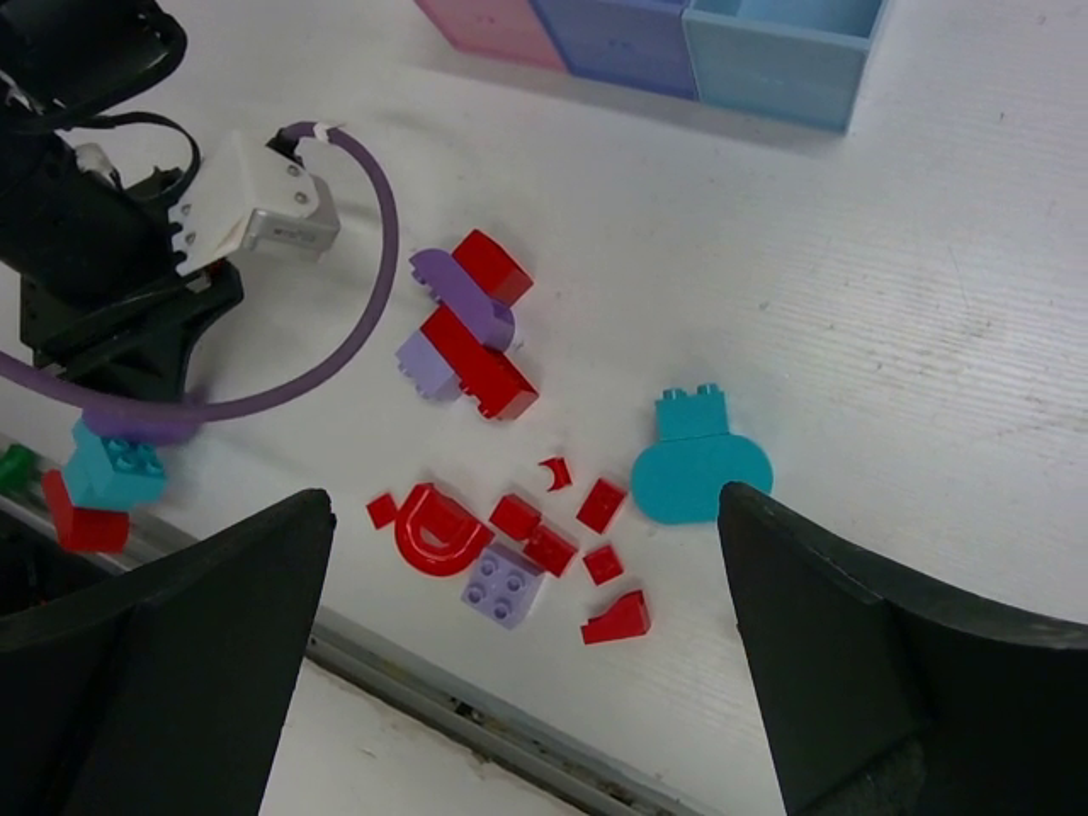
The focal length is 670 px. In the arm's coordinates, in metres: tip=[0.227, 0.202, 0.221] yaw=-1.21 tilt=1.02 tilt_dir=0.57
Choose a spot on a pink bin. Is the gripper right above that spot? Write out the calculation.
Pink bin: pixel (500, 29)
Where the gripper would land: (655, 491)
Gap right in the image ≈ -0.070 m
Gap up in the image ≈ 0.235 m
Image right, in the arm's axes = (cos(yaw), sin(yaw)) = (cos(-1.21), sin(-1.21)) = (0.353, -0.936)
Image up, in the arm's axes = (-sin(yaw), cos(yaw)) = (0.936, 0.353)
Move = gap right · image right + gap up · image up = -0.070 · (0.353, -0.936) + 0.235 · (0.936, 0.353) = (0.195, 0.148) m
Target = tip + move = (0.227, 0.202) + (0.195, 0.148) = (0.422, 0.350) m
Length of the move = √(0.195² + 0.148²) = 0.245 m
Lined up (within 0.02 m)? 0.245 ≥ 0.02, so no
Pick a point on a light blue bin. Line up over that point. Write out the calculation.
Light blue bin: pixel (776, 58)
Where the gripper would land: (655, 491)
Gap right in the image ≈ 0.062 m
Gap up in the image ≈ 0.178 m
Image right, in the arm's axes = (cos(yaw), sin(yaw)) = (cos(-1.21), sin(-1.21)) = (0.353, -0.936)
Image up, in the arm's axes = (-sin(yaw), cos(yaw)) = (0.936, 0.353)
Move = gap right · image right + gap up · image up = 0.062 · (0.353, -0.936) + 0.178 · (0.936, 0.353) = (0.188, 0.005) m
Target = tip + move = (0.227, 0.202) + (0.188, 0.005) = (0.415, 0.207) m
Length of the move = √(0.188² + 0.005²) = 0.188 m
Lined up before the move (within 0.02 m)? 0.188 ≥ 0.02, so no
